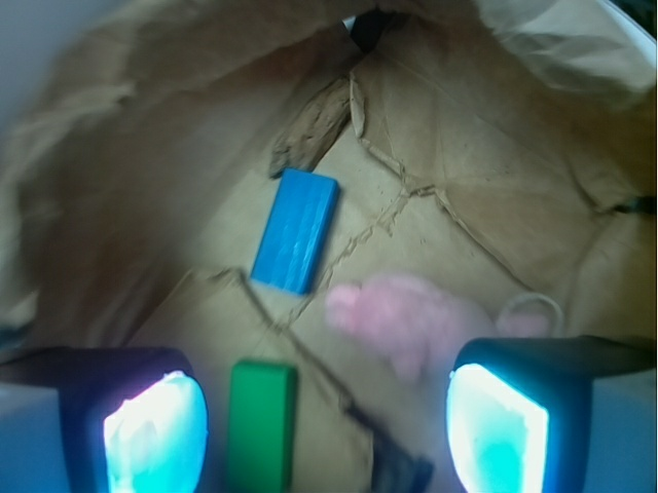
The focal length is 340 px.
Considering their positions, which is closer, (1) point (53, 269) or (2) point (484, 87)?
(1) point (53, 269)

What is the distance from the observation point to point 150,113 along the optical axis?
0.495ft

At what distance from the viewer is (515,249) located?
0.162 metres

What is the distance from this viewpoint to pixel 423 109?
177 millimetres

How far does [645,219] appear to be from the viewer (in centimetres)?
13.3

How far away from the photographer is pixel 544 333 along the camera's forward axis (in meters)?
0.154

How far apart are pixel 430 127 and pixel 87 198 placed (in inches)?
6.65

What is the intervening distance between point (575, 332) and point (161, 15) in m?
0.222

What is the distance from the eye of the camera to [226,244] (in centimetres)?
19.1

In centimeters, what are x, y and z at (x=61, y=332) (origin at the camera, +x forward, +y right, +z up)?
(14.9, -11.6, -3.7)

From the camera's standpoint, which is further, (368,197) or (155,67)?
(368,197)

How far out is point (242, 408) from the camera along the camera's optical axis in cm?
16.5

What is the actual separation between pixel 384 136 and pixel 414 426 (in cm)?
14.8

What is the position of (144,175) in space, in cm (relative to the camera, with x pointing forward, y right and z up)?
(16.5, -8.4, 3.8)

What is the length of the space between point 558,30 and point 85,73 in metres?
0.158

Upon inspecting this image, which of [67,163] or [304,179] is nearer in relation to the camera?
[67,163]

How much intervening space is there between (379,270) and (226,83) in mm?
123

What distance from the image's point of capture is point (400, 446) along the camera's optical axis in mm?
164

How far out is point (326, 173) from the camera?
0.188 m

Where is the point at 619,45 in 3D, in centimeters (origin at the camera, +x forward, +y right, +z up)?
(7.6, 8.0, 5.4)

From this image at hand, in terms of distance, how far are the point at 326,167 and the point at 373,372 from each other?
112mm
